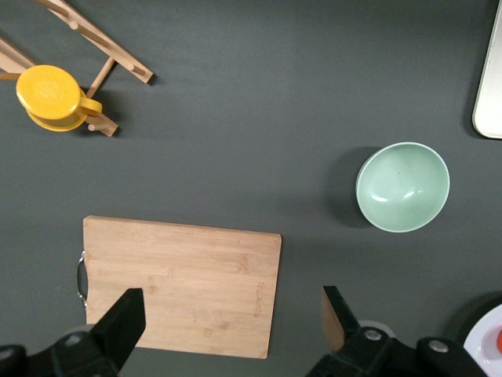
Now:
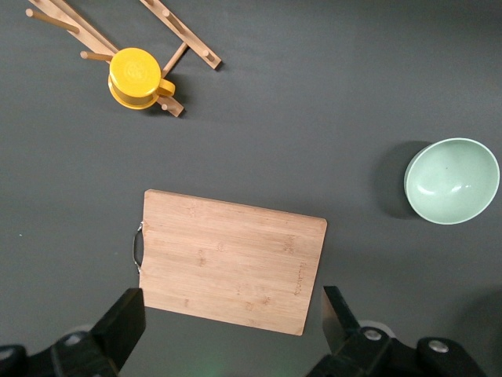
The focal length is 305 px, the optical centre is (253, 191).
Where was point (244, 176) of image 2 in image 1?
[190, 195]
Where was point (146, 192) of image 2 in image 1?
[84, 220]
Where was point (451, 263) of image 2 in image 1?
[412, 270]
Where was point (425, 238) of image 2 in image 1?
[384, 246]
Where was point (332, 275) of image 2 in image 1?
[293, 291]
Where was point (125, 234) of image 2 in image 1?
[67, 266]
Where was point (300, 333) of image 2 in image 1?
[264, 356]
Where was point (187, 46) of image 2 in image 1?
[113, 60]
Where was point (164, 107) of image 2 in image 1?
[91, 128]
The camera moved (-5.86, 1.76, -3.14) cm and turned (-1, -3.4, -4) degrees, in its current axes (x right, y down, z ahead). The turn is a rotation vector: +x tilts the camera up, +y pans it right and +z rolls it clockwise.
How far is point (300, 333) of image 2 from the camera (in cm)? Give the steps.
In image 1: (264, 356)
Lens distortion: small
With the camera's turn undone = (264, 356) rotated by (1, 3.4, 4) degrees = (271, 351)
Shift in x = 271 - 300 = -29 px
Pixels from centre = 271 - 253 = 18 px
Depth = (focal length * move right - pixels from centre * move ahead) / shift = (305 * (-5.86) - 18 * (-3.14)) / (-29) = (-1787.3 - (-56.52)) / (-29) = -1730.78 / (-29) = 59.7 cm
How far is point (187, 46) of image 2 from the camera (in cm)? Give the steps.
In image 1: (113, 60)
Lens distortion: small
With the camera's turn undone = (113, 60) rotated by (1, 3.4, 4) degrees = (143, 48)
Shift in x = 143 - 187 = -44 px
Pixels from centre = 143 - 253 = -110 px
Depth = (focal length * move right - pixels from centre * move ahead) / shift = (305 * (-5.86) - (-110) * (-3.14)) / (-44) = (-1787.3 - 345.4) / (-44) = -2132.7 / (-44) = 48.5 cm
